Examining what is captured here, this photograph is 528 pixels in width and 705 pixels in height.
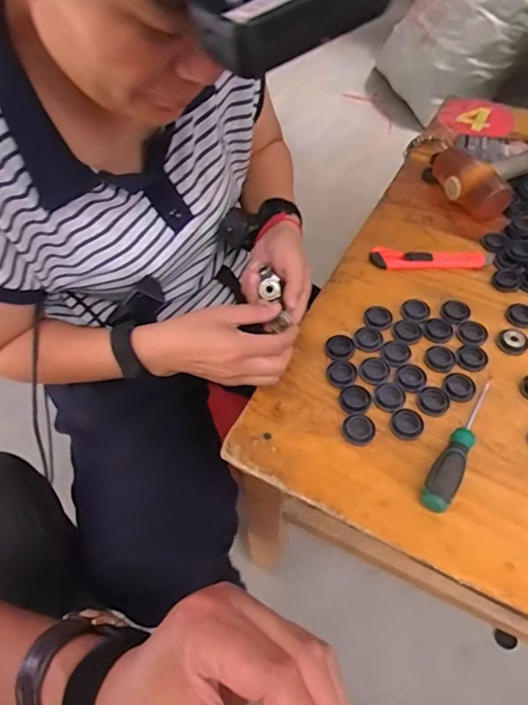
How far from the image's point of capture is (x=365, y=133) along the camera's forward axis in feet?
5.410

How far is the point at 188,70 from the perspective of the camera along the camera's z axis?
33.6 cm

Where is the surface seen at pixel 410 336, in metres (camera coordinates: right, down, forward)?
(0.164, -0.018, 0.558)

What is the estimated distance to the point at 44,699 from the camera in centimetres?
27.2

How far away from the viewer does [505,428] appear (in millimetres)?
490

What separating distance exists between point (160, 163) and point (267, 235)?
138 millimetres

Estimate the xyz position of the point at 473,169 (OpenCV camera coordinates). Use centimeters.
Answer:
(27.2, -23.7, 64.7)

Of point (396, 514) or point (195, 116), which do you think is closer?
point (396, 514)

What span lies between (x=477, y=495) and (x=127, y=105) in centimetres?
44.0

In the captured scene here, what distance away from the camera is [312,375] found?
1.768ft

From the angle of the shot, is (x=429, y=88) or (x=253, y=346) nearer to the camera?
(x=253, y=346)

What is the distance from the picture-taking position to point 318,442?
1.620ft

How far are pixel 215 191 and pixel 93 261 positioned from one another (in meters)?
0.158

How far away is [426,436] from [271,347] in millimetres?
176

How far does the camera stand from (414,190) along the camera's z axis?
2.348 feet

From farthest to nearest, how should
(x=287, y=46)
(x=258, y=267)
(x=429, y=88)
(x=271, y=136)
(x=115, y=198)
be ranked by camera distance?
(x=429, y=88) → (x=271, y=136) → (x=258, y=267) → (x=115, y=198) → (x=287, y=46)

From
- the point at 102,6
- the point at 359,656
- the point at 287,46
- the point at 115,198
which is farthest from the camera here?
the point at 359,656

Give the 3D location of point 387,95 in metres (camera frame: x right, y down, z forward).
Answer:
(0.446, -0.929, 1.803)

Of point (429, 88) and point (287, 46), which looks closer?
point (287, 46)

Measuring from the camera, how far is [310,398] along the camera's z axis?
20.54 inches

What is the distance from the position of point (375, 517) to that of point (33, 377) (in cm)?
38.2

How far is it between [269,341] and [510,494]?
26.1cm

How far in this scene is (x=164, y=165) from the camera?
52.5 cm
